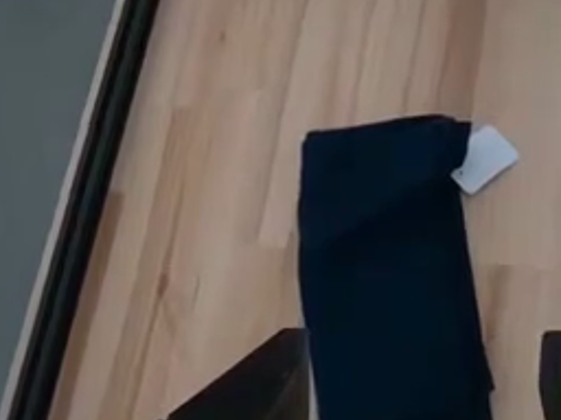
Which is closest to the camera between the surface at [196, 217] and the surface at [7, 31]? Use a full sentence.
Measured from the camera, the closer of the surface at [196, 217] and the surface at [7, 31] is the surface at [196, 217].

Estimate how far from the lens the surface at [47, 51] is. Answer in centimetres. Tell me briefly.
The surface at [47, 51] is at a depth of 179.8 cm.

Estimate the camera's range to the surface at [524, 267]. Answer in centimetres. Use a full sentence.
The surface at [524, 267] appears at a camera distance of 46.8 cm.

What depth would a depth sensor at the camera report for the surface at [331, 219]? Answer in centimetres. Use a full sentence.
The surface at [331, 219] appears at a camera distance of 48.9 cm.

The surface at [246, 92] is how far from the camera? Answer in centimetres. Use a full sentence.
Measured from the camera, the surface at [246, 92] is 56.9 cm away.

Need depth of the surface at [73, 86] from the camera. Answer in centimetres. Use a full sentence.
Seen from the camera, the surface at [73, 86] lies at a depth of 174.5 cm.

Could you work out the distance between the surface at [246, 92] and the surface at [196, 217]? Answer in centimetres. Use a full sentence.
Measured point to point, the surface at [246, 92] and the surface at [196, 217] are 10.7 cm apart.

